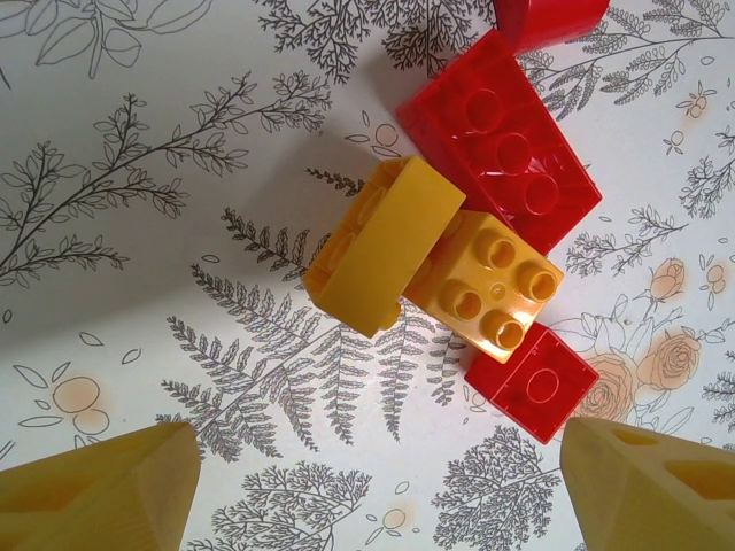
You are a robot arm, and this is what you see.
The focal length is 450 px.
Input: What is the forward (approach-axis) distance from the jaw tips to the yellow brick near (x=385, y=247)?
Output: ~1.6 in
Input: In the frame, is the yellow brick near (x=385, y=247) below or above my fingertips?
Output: above
